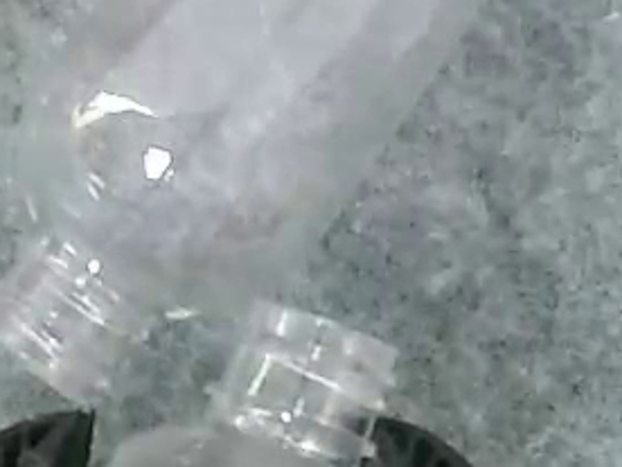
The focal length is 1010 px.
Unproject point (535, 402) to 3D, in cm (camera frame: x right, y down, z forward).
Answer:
(3.5, 2.7, 16.0)

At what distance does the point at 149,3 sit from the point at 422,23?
4.4 centimetres

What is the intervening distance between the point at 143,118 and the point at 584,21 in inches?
3.11

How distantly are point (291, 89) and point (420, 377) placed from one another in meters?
0.048

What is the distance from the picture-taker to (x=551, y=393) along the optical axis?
0.161 metres

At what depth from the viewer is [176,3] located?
6.09 inches

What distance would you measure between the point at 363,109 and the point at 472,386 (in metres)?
0.046

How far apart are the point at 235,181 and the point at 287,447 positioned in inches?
1.53

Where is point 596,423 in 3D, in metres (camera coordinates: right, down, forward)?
(0.045, 0.030, 0.162)

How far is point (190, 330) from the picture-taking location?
0.151 m

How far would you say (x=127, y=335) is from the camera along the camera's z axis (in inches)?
5.63

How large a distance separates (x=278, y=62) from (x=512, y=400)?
0.064 meters

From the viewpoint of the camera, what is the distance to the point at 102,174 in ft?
0.467

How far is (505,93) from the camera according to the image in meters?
0.170

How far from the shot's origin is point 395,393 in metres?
0.155

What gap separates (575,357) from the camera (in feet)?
0.536

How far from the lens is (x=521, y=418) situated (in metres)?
0.159

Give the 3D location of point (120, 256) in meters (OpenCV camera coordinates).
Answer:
(-0.027, 0.003, 0.143)
